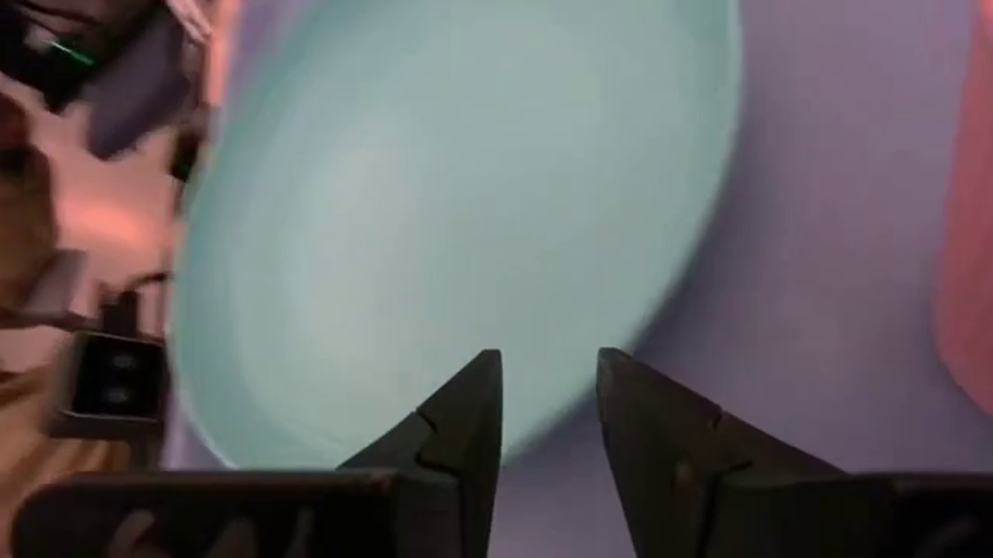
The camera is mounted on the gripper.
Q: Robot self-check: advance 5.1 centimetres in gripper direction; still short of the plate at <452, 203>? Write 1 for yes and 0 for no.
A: 1
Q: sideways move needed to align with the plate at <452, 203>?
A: 2.9 centimetres left.
